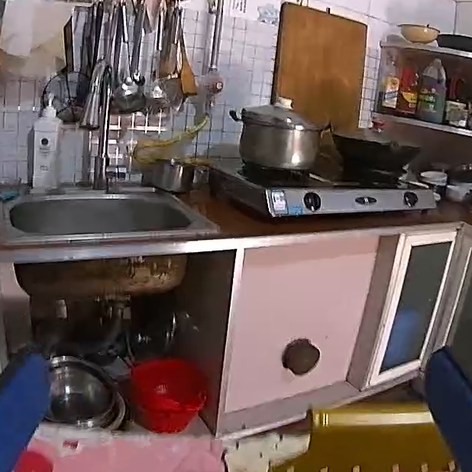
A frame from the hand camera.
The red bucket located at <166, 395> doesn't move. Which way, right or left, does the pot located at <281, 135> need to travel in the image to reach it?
left
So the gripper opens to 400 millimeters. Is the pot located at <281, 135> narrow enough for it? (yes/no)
yes
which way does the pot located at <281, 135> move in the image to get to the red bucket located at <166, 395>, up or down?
down
